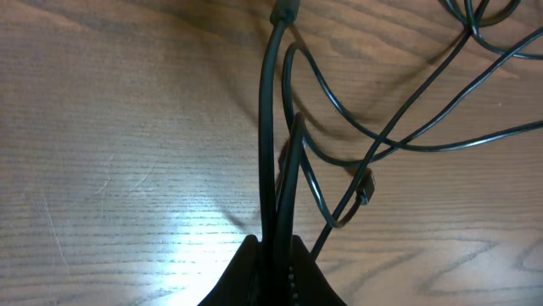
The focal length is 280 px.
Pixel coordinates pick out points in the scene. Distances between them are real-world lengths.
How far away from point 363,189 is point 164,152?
16.8 cm

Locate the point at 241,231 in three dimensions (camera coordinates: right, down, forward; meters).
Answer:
(-0.026, 0.063, 0.223)

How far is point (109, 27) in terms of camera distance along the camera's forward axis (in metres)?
0.170

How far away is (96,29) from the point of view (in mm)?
168

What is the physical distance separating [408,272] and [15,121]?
0.351m

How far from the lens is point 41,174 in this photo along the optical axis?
0.175 m

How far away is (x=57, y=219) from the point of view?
18.3cm

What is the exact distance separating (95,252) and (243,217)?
0.108m

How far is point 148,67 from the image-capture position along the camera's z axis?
180mm

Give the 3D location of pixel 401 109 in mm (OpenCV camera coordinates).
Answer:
(113, -39, 242)

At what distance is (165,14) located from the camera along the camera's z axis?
0.579 feet

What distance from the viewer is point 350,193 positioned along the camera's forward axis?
244 millimetres

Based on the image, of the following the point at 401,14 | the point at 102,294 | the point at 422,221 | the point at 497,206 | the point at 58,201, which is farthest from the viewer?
the point at 497,206

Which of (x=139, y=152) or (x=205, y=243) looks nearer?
(x=139, y=152)

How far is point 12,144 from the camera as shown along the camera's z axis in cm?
16.8

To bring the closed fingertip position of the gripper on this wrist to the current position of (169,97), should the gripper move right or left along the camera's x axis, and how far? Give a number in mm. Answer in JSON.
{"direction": "left", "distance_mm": 70}

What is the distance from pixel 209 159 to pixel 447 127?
223mm

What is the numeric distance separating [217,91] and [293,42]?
0.221 feet

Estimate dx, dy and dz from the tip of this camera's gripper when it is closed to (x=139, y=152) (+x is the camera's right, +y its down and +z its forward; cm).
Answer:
(-9.2, -3.5, 9.4)

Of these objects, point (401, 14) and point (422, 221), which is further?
point (422, 221)

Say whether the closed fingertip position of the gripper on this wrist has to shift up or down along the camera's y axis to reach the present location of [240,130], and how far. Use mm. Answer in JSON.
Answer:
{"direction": "up", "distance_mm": 51}

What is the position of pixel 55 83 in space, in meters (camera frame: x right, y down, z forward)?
(-0.134, -0.043, 0.168)

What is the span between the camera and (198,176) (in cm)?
20.4

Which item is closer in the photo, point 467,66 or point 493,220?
point 467,66

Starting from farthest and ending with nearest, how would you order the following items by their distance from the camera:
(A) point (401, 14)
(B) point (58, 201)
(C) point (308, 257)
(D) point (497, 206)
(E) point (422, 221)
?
(D) point (497, 206) → (E) point (422, 221) → (A) point (401, 14) → (B) point (58, 201) → (C) point (308, 257)

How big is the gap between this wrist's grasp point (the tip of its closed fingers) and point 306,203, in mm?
143

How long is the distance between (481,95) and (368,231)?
17.2cm
